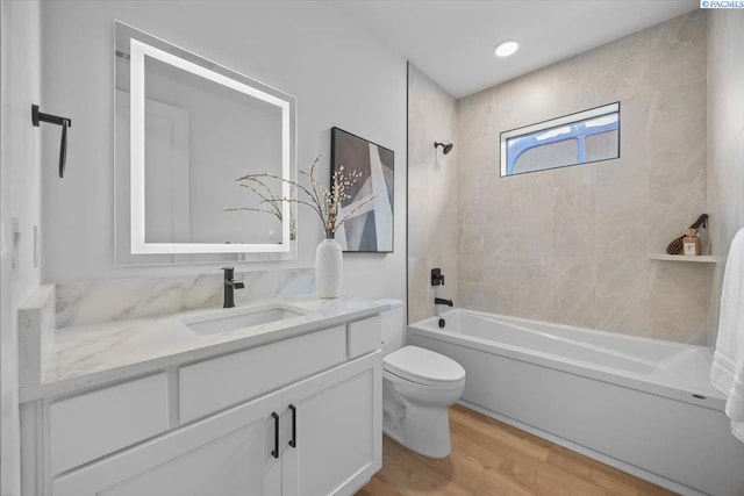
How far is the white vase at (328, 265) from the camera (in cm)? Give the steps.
Edge pixels: (328, 238), (328, 299)
Real span ~ 31.3 cm
Span in pixels = 299 - 238 = 61 px
Focal length ~ 300 px
Distance = focal length * real span / span in pixels = 300 * 31.3 / 61 = 153.9 cm
